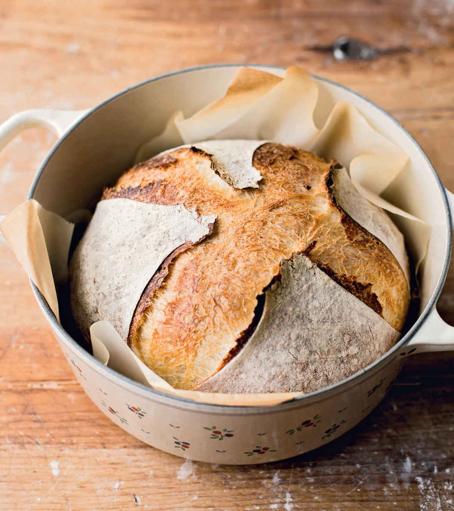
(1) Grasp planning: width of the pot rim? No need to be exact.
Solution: roughly 25 cm
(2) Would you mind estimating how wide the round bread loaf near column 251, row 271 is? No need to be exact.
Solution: roughly 21 cm
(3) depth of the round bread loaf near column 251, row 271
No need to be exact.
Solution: roughly 55 cm
